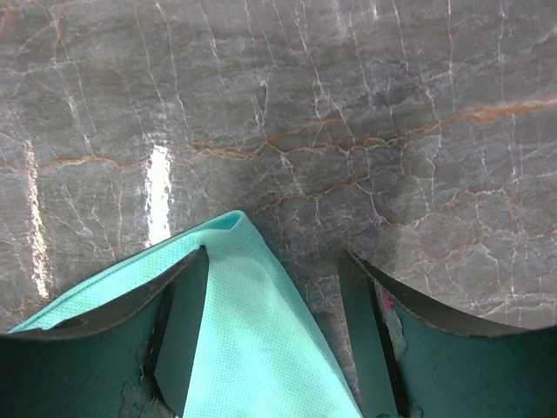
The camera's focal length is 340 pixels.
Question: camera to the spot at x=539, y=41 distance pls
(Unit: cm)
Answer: about 12.6 cm

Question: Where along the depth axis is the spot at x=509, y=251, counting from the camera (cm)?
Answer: about 14.9 cm

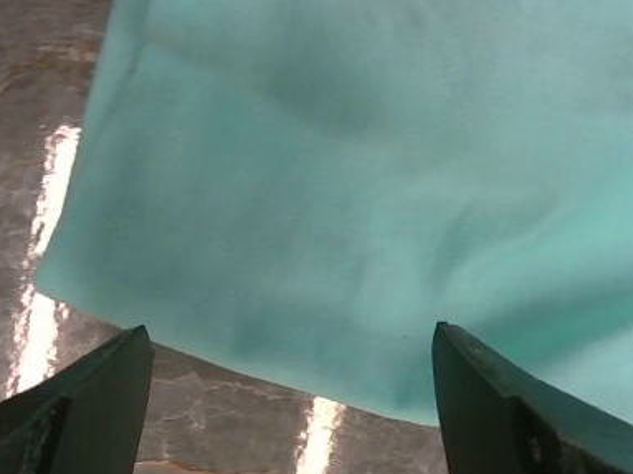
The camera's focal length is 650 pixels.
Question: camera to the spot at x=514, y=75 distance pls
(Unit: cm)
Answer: about 19.0 cm

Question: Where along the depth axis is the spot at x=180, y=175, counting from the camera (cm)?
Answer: about 17.6 cm

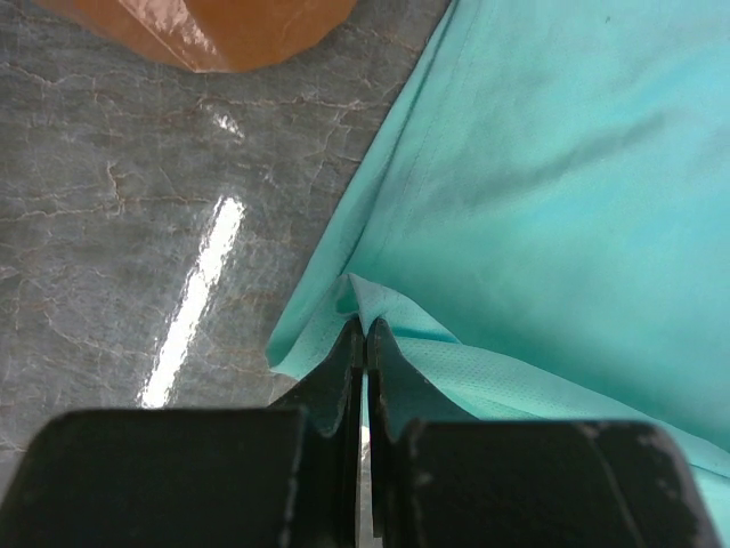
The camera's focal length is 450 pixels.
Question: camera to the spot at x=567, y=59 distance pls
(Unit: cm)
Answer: about 19.7 cm

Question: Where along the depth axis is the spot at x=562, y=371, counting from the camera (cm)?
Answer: about 22.4 cm

